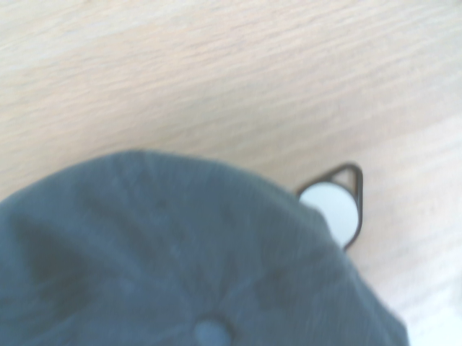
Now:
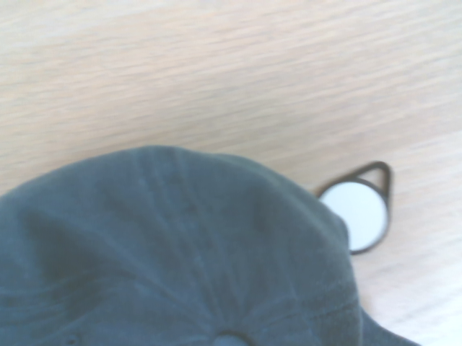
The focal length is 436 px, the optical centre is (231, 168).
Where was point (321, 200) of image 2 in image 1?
[295, 201]
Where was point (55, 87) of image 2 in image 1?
[45, 106]
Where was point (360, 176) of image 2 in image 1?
[332, 178]
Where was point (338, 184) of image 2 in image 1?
[312, 187]
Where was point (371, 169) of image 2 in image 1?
[342, 171]
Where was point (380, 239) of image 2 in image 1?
[355, 238]
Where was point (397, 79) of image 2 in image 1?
[364, 83]
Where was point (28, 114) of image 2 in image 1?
[22, 131]
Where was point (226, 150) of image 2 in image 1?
[204, 157]
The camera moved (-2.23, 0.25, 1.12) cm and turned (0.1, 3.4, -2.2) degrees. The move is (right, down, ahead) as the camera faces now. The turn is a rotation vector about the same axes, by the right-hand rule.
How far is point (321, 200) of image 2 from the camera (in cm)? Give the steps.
In image 1: (295, 201)
Lens distortion: small
Without the rotation = (295, 201) rotated by (-0.1, -3.4, 2.2) degrees = (267, 203)
Disparity in x = 267 - 321 = -54 px
Pixels from centre = 267 - 231 = 36 px
Depth = (focal length * move right - pixels from centre * move ahead) / disparity = (436 * (-2.23) - 36 * 1.12) / (-54) = (-972.28 - 40.32) / (-54) = -1012.6 / (-54) = 18.8 cm
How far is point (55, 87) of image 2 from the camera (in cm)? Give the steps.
In image 1: (45, 106)
Lens distortion: small
Without the rotation = (45, 106) rotated by (-0.1, -3.4, 2.2) degrees = (16, 97)
Disparity in x = 16 - 55 = -39 px
Pixels from centre = 16 - 231 = -215 px
Depth = (focal length * move right - pixels from centre * move ahead) / disparity = (436 * (-2.23) - (-215) * 1.12) / (-39) = (-972.28 - (-240.8)) / (-39) = -731.48 / (-39) = 18.8 cm
